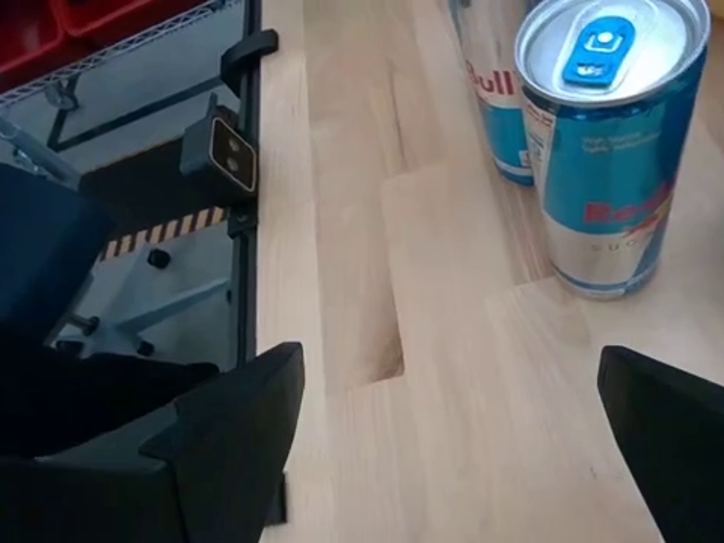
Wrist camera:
the point at (401,364) depth estimate = 258 millimetres.
the point at (438,89) depth estimate = 337 millimetres.
the point at (107,317) depth value = 1456 millimetres.
the point at (404,180) vs the point at (145,317) nearer = The point at (404,180).
